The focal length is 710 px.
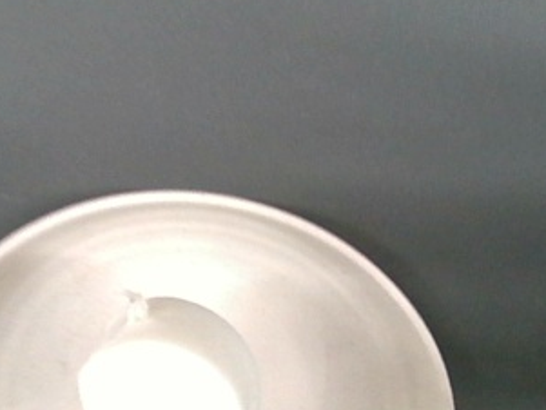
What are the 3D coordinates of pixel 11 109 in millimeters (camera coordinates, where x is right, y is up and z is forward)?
(-91, 33, 241)

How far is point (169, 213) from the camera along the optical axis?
0.238 m

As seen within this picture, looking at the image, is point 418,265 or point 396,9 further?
point 418,265

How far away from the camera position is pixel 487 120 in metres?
0.247

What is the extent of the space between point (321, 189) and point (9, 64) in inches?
4.56

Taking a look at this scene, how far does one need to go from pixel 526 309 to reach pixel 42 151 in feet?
0.616

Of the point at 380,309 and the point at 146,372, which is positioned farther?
the point at 380,309

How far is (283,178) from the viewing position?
25.1cm

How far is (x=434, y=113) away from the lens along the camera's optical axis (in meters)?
0.246

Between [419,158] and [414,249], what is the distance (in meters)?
0.034

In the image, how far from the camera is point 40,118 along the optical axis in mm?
242

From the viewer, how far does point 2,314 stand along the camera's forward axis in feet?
0.825

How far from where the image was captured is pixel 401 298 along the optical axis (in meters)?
0.232

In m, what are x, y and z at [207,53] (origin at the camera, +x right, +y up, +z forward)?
(-0.022, 0.050, 0.238)

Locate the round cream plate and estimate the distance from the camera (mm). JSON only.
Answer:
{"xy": [347, 383], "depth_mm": 268}

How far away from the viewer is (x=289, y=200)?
253 millimetres

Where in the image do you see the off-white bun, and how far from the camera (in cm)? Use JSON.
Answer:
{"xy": [167, 401], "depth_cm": 13.4}

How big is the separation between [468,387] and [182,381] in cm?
17.6

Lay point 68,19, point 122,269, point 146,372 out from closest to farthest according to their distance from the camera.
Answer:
point 146,372 < point 68,19 < point 122,269
